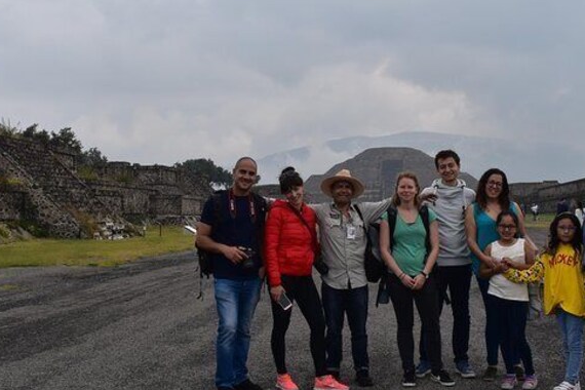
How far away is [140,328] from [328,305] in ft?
12.5

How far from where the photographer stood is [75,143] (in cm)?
5680

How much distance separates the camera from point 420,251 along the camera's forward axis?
5370 mm

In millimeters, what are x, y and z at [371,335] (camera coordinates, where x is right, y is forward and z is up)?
(1010, 7474, -1789)

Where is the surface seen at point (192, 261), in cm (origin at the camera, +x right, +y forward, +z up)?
(-308, 1836, -205)

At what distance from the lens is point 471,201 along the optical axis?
18.8 feet

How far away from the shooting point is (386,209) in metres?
5.50

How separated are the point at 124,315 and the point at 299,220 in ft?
16.6

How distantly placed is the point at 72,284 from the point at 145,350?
6.80m

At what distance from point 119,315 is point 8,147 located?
21.6 m

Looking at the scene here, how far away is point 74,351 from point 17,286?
636cm

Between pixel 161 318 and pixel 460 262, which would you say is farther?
pixel 161 318

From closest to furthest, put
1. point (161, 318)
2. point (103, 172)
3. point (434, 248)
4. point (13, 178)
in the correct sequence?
point (434, 248)
point (161, 318)
point (13, 178)
point (103, 172)

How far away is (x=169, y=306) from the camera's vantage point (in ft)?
32.9

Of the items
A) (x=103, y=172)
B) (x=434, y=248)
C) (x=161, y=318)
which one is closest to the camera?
(x=434, y=248)

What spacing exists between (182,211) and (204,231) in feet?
127

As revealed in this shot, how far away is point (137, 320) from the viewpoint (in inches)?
348

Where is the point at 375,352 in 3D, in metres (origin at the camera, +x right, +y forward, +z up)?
(0.94, 6.62, -1.78)

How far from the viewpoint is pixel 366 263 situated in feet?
17.9

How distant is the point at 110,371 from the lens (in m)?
6.17

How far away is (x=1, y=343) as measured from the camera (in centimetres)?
754

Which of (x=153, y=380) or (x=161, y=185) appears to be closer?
(x=153, y=380)
